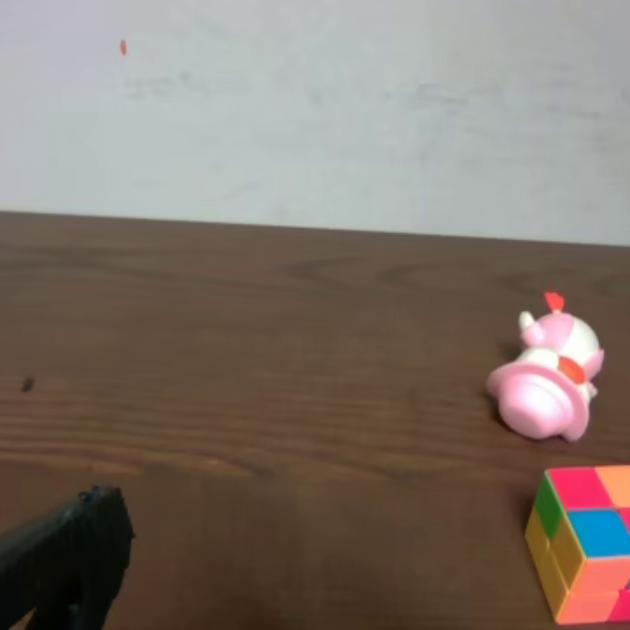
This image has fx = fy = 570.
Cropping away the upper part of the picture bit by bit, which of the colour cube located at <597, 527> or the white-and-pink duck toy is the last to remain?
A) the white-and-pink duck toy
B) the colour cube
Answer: B
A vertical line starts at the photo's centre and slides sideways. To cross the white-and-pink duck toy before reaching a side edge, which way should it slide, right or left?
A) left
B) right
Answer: B
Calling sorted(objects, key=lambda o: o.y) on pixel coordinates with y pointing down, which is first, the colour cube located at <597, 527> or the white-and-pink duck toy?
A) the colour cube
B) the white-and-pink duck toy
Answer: B
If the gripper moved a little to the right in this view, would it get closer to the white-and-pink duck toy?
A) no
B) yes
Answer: B
